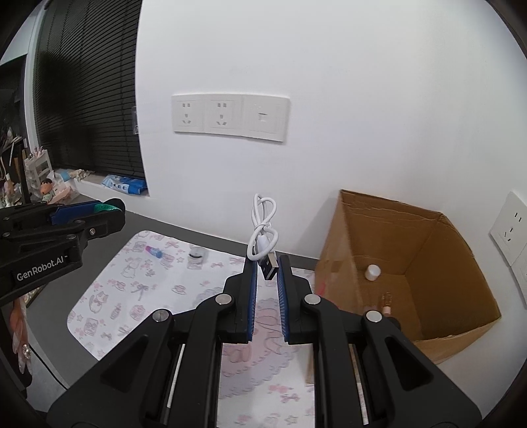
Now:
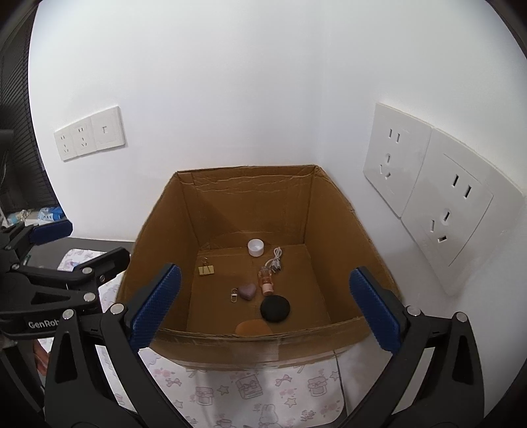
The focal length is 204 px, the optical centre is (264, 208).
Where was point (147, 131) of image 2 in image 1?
[316, 138]
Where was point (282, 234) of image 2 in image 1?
[394, 264]
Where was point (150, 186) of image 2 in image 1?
[292, 193]
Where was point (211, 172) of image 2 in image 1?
[371, 199]
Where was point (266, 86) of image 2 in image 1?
[430, 139]
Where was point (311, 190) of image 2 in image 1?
[431, 232]
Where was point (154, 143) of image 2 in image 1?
[319, 153]
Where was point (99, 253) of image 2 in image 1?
[188, 244]
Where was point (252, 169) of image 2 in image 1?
[401, 205]
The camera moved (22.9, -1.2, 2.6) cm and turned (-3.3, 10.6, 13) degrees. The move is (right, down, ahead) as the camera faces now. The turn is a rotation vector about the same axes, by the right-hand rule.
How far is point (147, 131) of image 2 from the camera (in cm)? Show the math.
Match in image 1: (316, 138)
Lens distortion: too large to triangulate
Depth by eye ≈ 33.2 cm
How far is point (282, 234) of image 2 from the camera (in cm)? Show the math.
Match in image 1: (394, 264)
Lens distortion: too large to triangulate
Depth by eye ≈ 47.2 cm
